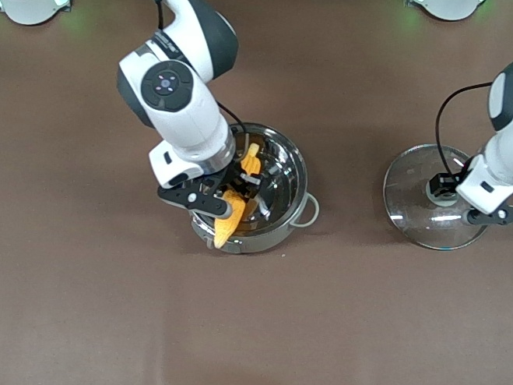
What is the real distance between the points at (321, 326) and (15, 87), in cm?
88.6
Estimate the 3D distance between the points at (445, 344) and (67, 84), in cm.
100.2
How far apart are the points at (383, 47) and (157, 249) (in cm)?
71.5
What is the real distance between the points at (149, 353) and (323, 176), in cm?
51.5
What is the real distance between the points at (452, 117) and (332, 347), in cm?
58.5
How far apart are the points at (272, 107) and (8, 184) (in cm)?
61.6
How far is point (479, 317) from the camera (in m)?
1.01
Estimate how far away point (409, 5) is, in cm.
127.2
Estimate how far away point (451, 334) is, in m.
1.00
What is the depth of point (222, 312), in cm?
102.8
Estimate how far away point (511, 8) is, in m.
1.26
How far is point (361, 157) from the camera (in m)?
1.14
